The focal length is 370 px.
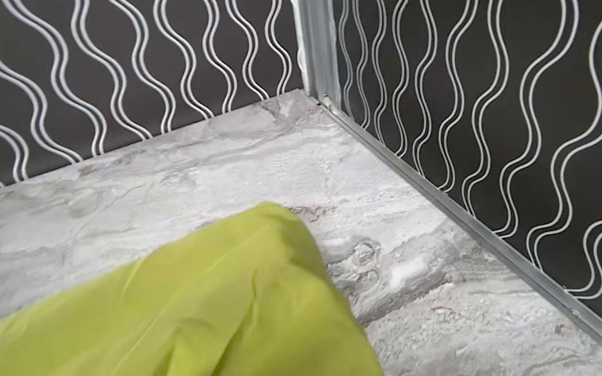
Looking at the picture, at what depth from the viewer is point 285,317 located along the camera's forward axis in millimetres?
189

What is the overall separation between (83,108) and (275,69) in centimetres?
23.4

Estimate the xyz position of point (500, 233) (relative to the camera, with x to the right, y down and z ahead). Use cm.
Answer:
(19.6, 4.1, 33.3)

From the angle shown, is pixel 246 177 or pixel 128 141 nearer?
pixel 246 177

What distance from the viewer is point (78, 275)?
1.039 ft

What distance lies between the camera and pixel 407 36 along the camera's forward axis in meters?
0.369

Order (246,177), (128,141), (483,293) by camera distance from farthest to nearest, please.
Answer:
1. (128,141)
2. (246,177)
3. (483,293)

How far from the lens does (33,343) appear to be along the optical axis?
0.192 metres

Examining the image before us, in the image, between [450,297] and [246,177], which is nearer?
[450,297]

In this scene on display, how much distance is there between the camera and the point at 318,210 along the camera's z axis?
33.3 cm

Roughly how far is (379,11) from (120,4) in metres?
0.274

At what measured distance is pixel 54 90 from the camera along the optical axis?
45.0 centimetres

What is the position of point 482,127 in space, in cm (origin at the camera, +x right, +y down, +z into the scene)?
(16.0, -4.9, 30.9)

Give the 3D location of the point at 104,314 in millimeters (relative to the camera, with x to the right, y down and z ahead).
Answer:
(-102, 64, 203)

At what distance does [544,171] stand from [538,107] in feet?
0.151

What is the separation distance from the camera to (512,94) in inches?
10.60

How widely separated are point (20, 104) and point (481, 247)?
0.485 m

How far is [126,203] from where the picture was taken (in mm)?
380

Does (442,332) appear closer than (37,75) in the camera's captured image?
Yes

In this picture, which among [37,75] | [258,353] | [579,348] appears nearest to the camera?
[258,353]

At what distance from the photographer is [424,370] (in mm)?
206

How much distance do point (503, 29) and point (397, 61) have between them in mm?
145
